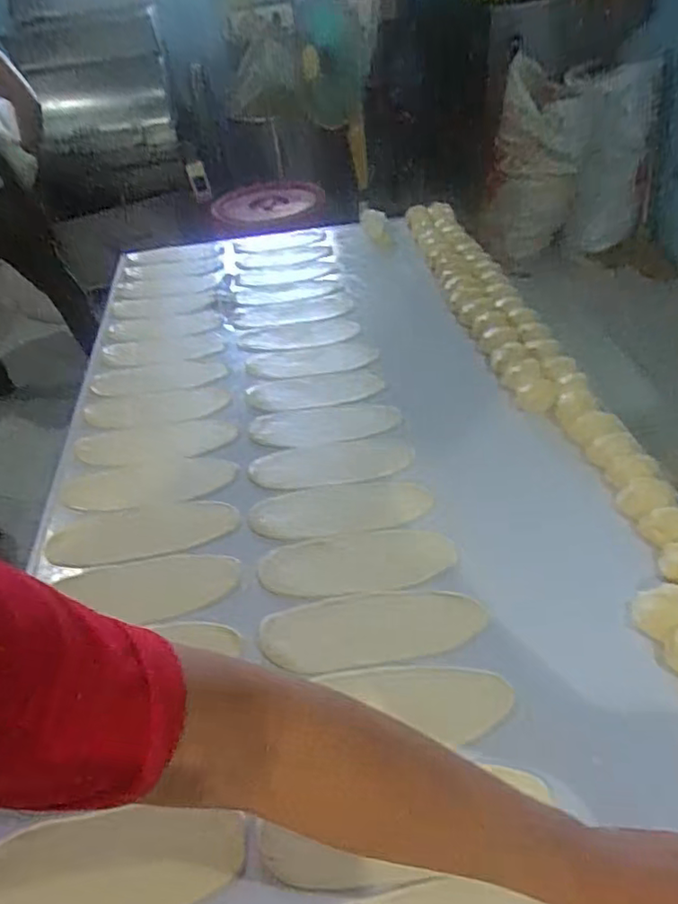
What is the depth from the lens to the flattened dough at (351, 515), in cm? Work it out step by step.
Opposite edges: (250, 524), (430, 497)
Physical size across the view ~ 23.2 cm
Apparent size = sqrt((430 - 250)**2 + (524 - 497)**2) = 182 px
Focal length ~ 600 px
Depth = focal length * physical size / apparent size = 600 * 23.2 / 182 = 76.5 cm
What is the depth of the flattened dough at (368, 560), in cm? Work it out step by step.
Opposite edges: (258, 577), (455, 553)
Physical size across the view ~ 22.9 cm
Apparent size = sqrt((455 - 258)**2 + (577 - 553)**2) = 198 px
Depth = focal length * physical size / apparent size = 600 * 22.9 / 198 = 69.4 cm
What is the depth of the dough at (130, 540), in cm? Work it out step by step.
Opposite edges: (44, 547), (240, 519)
Physical size across the view ~ 24.8 cm
Apparent size = sqrt((240 - 44)**2 + (547 - 519)**2) = 198 px
Depth = focal length * physical size / apparent size = 600 * 24.8 / 198 = 75.2 cm
